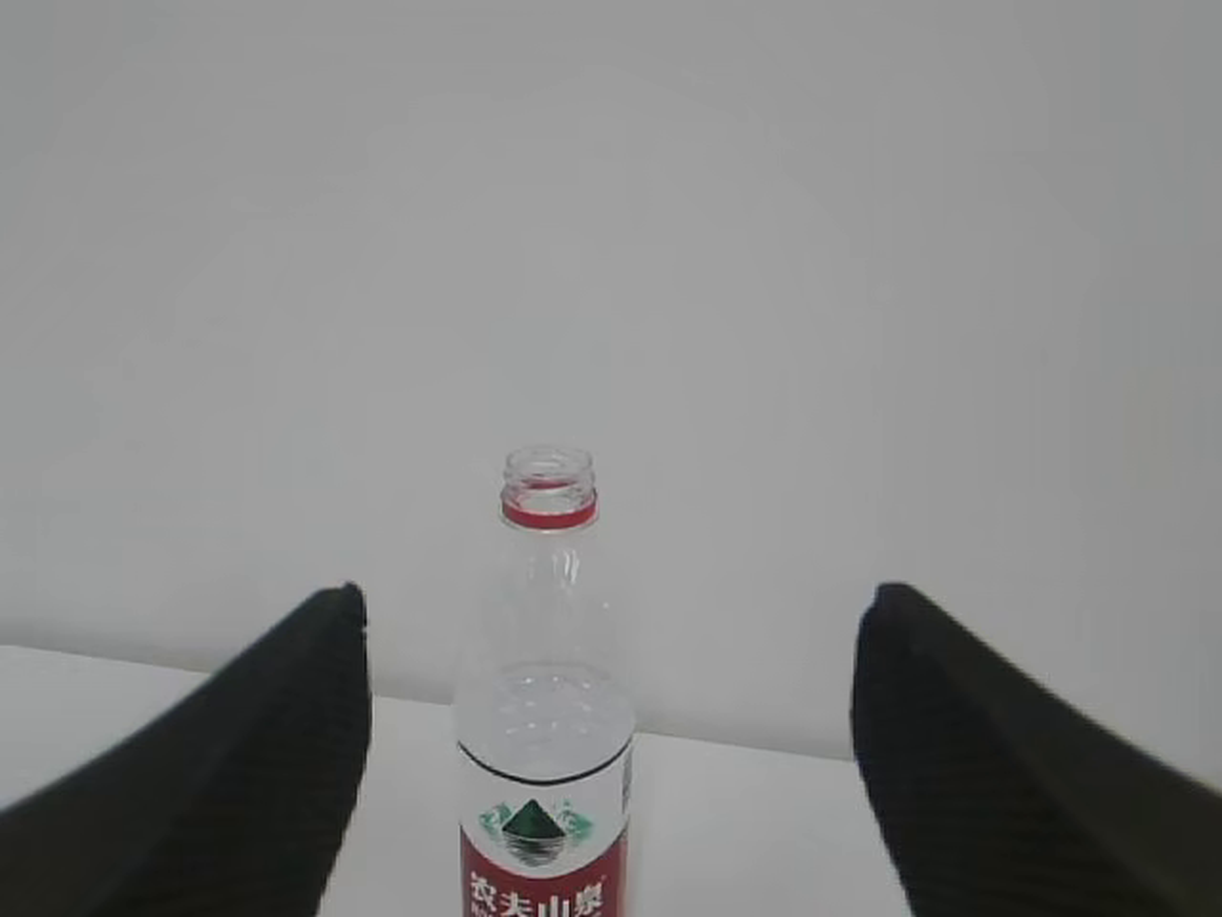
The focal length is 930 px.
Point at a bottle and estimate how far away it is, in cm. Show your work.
Position in the image: (545, 721)
Edges: (459, 682), (621, 682)
Size in pixels = 621 − 459 = 162 px
Real size ≈ 5.8 cm
Distance = focal length × real size ÷ size in pixels = 930 × 5.8 ÷ 162 = 33.3 cm
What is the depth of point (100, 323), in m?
0.503
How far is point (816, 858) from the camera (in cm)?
43.2
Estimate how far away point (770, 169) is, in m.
0.416
